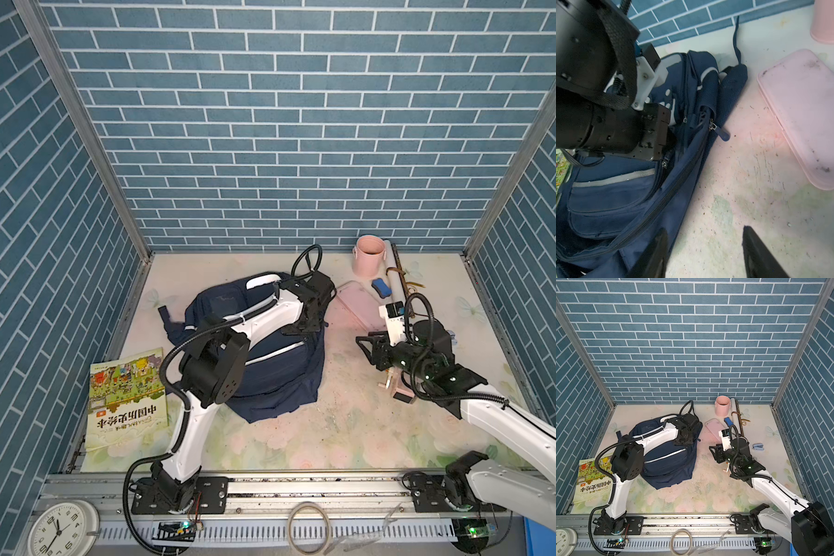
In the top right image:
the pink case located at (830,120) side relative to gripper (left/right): Right.
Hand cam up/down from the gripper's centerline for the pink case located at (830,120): Up.
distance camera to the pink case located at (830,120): 19.4 centimetres.
